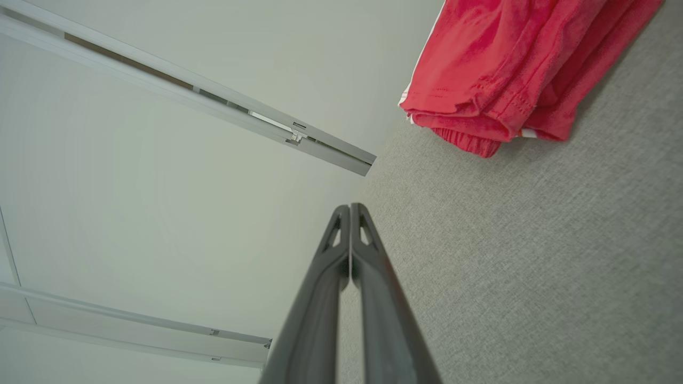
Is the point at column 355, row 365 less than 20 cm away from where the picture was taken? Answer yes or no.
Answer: No.
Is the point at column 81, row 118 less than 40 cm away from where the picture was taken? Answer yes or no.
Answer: No.
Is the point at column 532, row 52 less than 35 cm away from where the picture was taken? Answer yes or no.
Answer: Yes.
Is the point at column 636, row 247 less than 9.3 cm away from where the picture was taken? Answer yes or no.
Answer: No.
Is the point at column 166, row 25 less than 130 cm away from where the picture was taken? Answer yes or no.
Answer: Yes.
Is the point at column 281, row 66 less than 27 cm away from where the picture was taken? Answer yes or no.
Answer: No.
